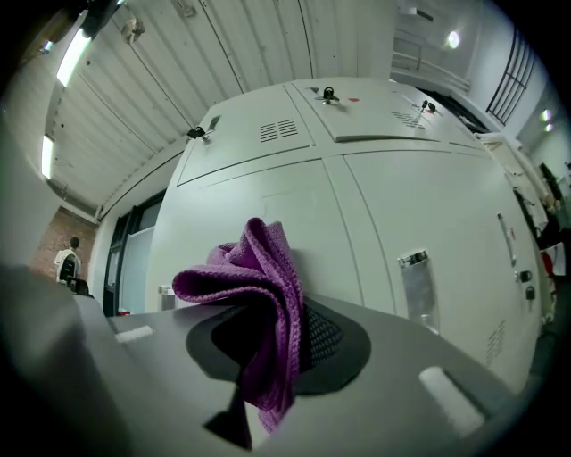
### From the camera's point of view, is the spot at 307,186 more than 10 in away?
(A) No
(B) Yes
A

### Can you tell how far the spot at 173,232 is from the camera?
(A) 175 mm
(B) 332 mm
A

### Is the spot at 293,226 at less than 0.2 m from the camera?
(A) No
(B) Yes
B

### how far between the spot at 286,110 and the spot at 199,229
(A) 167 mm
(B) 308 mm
B

